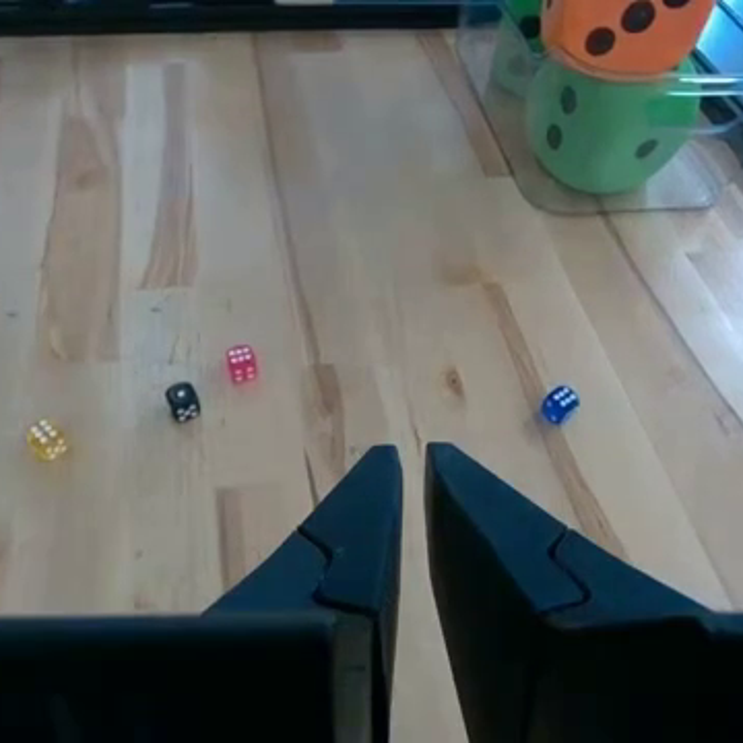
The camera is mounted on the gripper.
Give me the depth of the yellow die seen at (46,442). Tell me briefly.
Answer:
It's roughly 311 mm from the lens.
In this wrist-cam shot, is the small black die seen at (184,401) on the left or the right side of the fingers? Tell me briefly.
Answer:
Left, that's it.
How do I get my jaws over to the orange die seen at (624,40)? Need all three directions. Tell me briefly.
Answer:
You'd move 133 mm right, 96 mm up and 314 mm forward.
Is the gripper going to be short of the small black die seen at (184,401) even after moving 400 mm in the direction it points?
Answer:
no
Left or right of the gripper: the blue die seen at (560,403)? Tell me briefly.
Answer:
Right, that's it.
How far forward, along the gripper's axis, is the blue die seen at (560,403) from the tips of the jaws? Tell me briefly.
Answer:
217 mm more.
If I wanted my jaws lined up with the pink die seen at (238,353), how far would I slide sideways? Tell me briefly.
Answer:
Estimate: 75 mm left.
Still short of the pink die seen at (238,353) after the jaws advance 600 mm straight ahead?
Answer:
no
